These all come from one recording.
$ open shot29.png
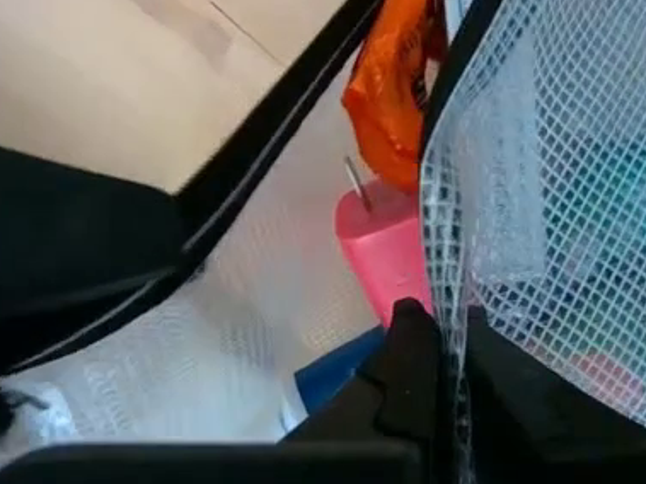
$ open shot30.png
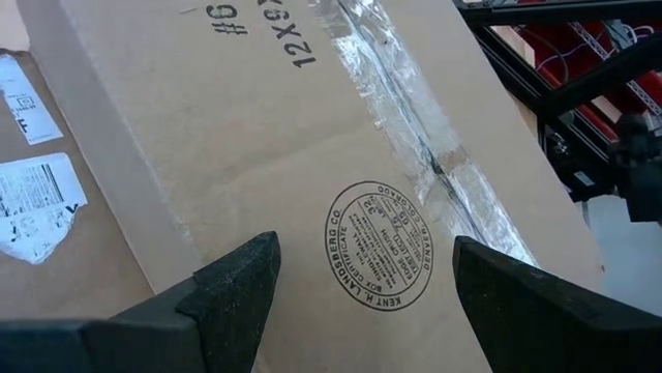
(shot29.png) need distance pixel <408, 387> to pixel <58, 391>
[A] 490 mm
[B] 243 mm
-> B
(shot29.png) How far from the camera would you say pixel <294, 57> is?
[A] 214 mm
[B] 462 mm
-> A
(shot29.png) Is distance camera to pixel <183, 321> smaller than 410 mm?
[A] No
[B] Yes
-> B
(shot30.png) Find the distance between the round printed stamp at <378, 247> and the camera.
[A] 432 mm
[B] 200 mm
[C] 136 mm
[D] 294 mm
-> C
